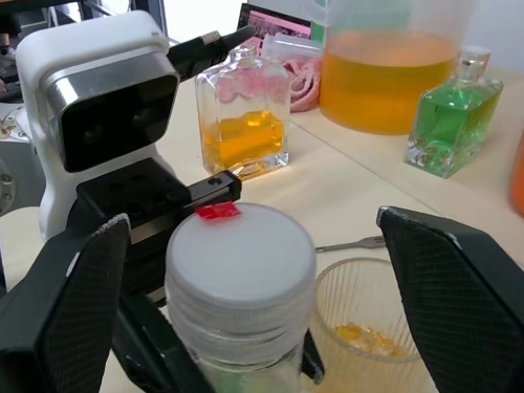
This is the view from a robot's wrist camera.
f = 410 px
Input: How wide is the white cap at pixel (241, 269), so I know how far to open the claw? Roughly is fine.
Output: Something like 4 cm.
